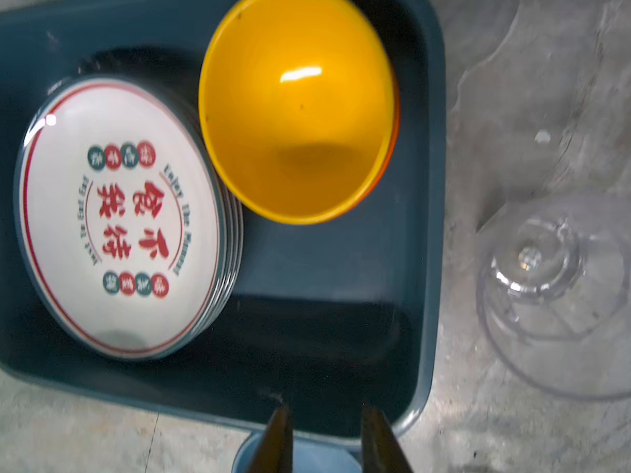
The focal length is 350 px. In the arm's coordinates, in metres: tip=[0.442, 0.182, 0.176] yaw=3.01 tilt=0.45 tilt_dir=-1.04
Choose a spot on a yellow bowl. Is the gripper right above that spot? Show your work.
Yellow bowl: at (299, 89)
Going straight down, the gripper lands at: (387, 274)
Offset right in the picture ≈ -0.054 m
Offset up in the picture ≈ 0.116 m
Picture right, in the arm's axes = (cos(yaw), sin(yaw)) = (cos(3.01), sin(3.01)) = (-0.991, 0.131)
Picture up, in the arm's axes = (-sin(yaw), cos(yaw)) = (-0.131, -0.991)
Move = offset right · picture right + offset up · picture up = -0.054 · (-0.991, 0.131) + 0.116 · (-0.131, -0.991) = (0.038, -0.122) m
New position = tip + move = (0.442, 0.182) + (0.038, -0.122) = (0.480, 0.060) m
Distance to move = √(0.038² + (-0.122)²) = 0.128 m
Lined up (within 0.02 m)? 0.128 ≥ 0.02, so no
